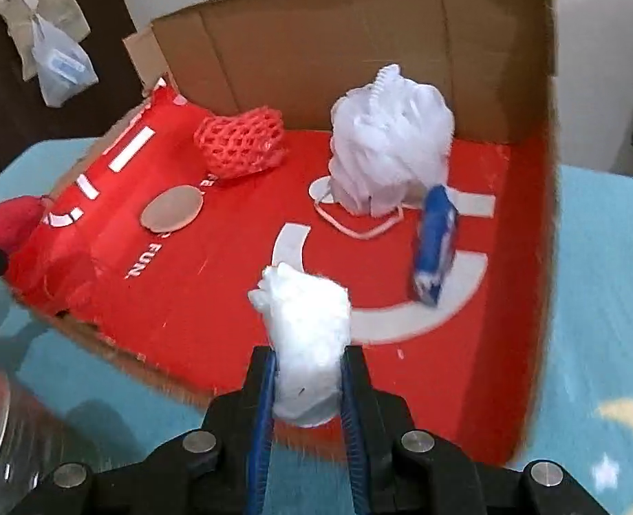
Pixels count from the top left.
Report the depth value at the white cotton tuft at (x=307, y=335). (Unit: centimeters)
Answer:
12.0 cm
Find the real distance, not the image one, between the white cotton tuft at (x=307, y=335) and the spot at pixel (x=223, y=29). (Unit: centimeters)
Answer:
31.3 cm
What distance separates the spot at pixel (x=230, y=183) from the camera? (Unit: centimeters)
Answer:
35.2 cm
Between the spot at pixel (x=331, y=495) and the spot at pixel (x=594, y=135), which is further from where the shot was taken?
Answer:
The spot at pixel (x=594, y=135)
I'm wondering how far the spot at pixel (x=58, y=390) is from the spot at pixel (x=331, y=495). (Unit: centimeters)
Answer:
20.2 cm
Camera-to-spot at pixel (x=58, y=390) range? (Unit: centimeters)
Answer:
24.8 cm
